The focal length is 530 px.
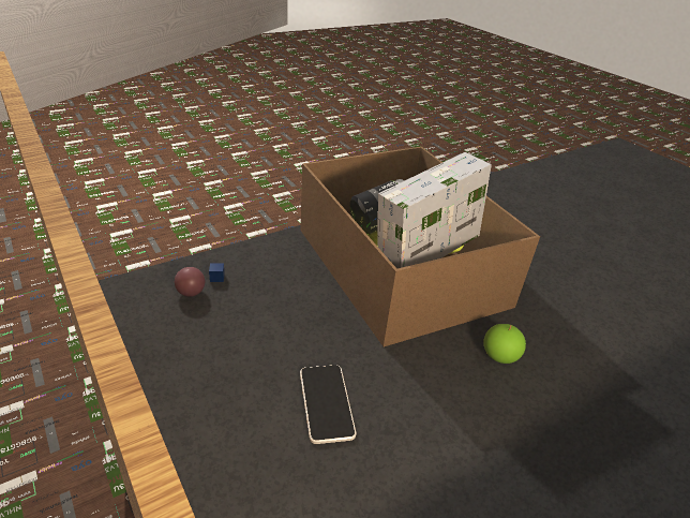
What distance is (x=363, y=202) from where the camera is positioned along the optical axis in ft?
3.483

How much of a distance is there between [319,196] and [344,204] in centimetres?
16.7

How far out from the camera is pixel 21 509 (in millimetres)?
1345

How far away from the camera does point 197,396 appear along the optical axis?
2.686 feet

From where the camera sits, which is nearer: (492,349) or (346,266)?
(492,349)

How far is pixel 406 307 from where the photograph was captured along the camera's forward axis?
0.901m

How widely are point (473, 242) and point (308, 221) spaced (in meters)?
0.359

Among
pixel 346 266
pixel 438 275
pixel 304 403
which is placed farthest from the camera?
pixel 346 266

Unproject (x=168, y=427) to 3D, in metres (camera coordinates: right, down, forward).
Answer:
(-0.260, 0.248, 0.770)

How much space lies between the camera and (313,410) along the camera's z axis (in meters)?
0.805

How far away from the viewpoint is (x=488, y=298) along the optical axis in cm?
99.3

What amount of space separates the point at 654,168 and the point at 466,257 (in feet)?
3.581

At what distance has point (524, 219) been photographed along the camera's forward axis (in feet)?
4.384

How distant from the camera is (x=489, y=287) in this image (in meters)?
0.975

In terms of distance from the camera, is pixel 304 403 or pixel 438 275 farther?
pixel 438 275

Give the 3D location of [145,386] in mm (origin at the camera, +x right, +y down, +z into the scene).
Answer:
(-317, 202, 826)

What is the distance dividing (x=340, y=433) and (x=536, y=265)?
2.093 feet

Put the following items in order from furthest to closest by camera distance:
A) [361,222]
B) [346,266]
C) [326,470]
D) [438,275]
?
[361,222], [346,266], [438,275], [326,470]

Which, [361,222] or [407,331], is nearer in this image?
[407,331]

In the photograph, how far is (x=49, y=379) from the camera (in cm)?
168.7

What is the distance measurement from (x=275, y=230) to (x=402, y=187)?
5.480 ft

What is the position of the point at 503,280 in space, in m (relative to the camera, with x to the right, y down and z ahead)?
(0.293, 0.040, 0.980)

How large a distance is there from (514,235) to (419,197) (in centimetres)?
26.1
